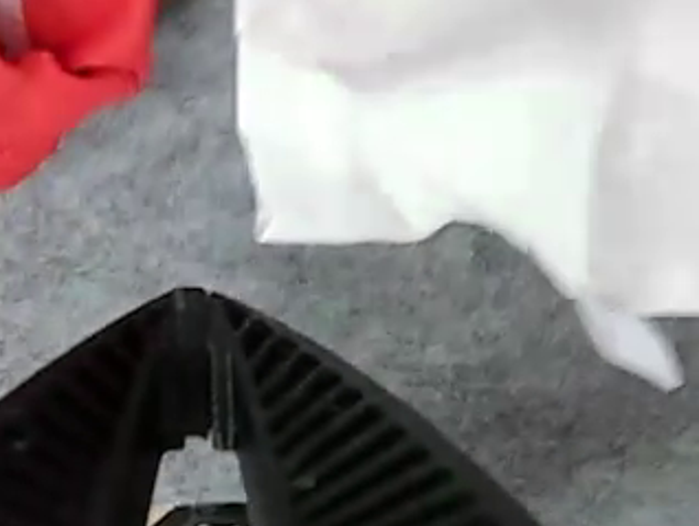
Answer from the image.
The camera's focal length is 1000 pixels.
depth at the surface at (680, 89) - 7 inches
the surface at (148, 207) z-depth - 7 inches
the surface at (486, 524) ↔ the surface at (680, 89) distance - 4 inches
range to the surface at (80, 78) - 5 inches
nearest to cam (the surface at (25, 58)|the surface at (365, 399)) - the surface at (365, 399)
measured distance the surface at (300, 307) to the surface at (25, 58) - 3 inches
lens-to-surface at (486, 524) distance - 4 inches
